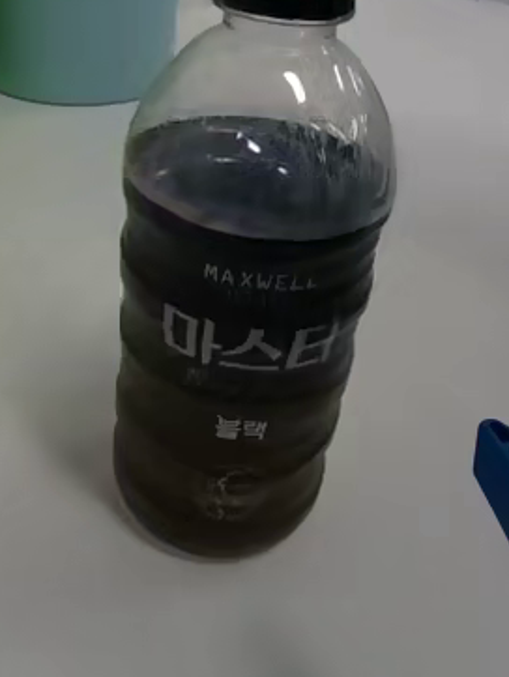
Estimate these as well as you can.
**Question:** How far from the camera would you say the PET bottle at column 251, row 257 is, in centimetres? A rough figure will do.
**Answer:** Maybe 16 centimetres.

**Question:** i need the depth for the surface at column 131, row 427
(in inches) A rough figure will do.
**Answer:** I'd say 9 inches.

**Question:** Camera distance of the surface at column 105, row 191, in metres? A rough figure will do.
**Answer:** Close to 0.40 metres.

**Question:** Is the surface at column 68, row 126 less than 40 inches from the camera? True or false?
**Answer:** True

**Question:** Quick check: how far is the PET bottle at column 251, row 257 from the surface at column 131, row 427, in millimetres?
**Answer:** That's roughly 79 millimetres.

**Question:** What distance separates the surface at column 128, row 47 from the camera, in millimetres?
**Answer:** That's 479 millimetres.

